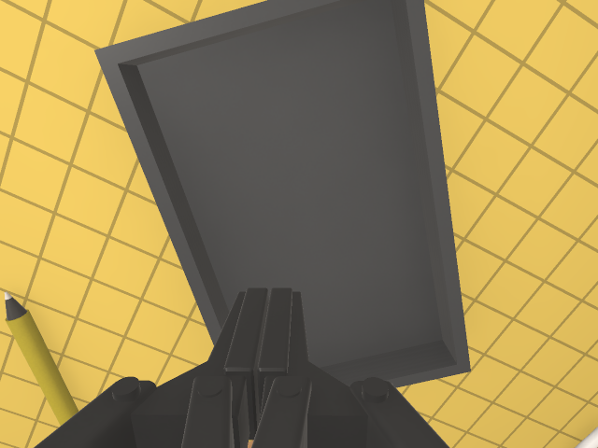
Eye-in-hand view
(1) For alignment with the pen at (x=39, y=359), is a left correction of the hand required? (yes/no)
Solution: Yes.
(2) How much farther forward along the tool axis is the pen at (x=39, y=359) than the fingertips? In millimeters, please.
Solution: About 34 millimeters.
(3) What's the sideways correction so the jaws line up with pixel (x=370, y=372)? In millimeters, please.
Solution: It comes to 36 millimeters right.
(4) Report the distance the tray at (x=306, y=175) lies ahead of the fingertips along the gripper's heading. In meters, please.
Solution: About 0.043 meters along the axis.
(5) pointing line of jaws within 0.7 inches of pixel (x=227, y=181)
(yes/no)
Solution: No.
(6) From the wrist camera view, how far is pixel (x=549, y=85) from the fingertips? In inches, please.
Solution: Approximately 4.7 inches.
